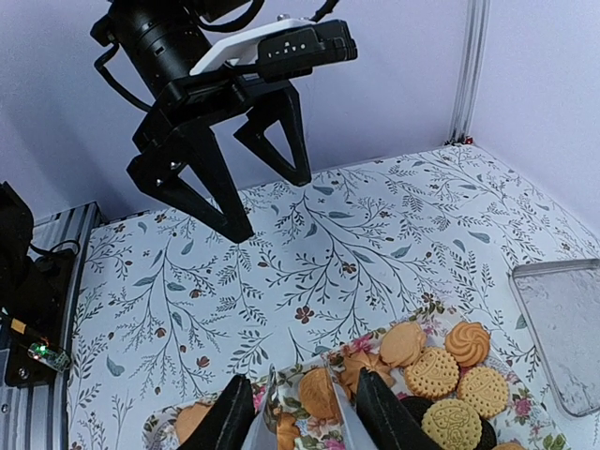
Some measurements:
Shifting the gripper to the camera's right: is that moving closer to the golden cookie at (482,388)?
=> yes
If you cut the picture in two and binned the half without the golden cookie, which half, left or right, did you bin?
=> left
